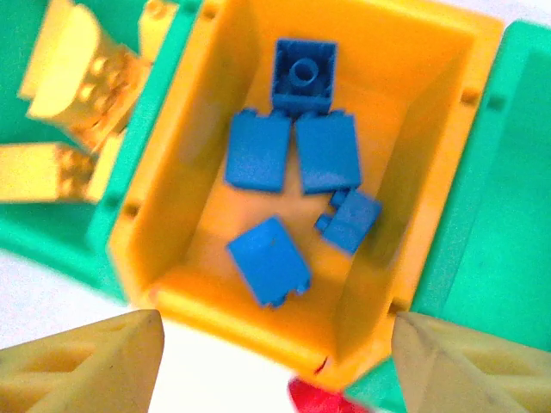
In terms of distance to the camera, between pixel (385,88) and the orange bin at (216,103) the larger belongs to pixel (385,88).
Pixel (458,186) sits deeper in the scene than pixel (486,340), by 2.2 inches.
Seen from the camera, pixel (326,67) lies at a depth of 7.0 inches.
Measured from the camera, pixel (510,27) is 5.2 inches away.
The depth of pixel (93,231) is 5.5 inches.
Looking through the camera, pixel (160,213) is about 6.0 inches away.
